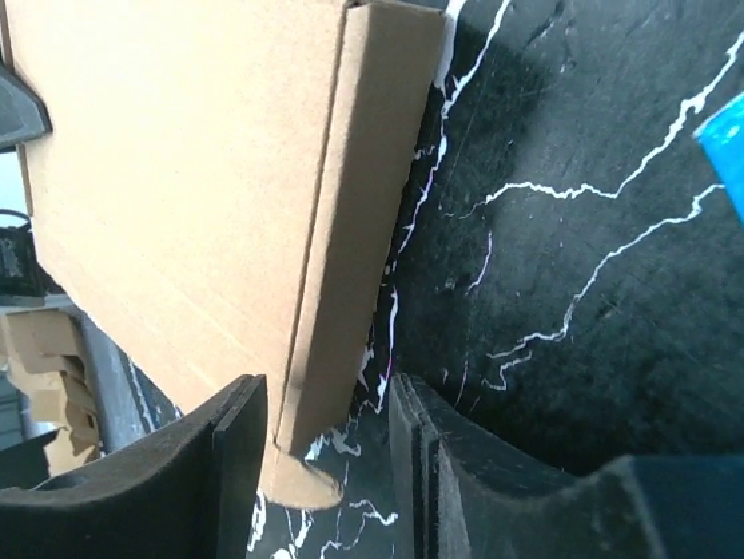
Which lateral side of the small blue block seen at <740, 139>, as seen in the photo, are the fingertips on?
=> Left
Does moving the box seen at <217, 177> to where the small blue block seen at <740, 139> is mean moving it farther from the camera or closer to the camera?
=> Closer
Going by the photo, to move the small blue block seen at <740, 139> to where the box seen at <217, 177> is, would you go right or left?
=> Left
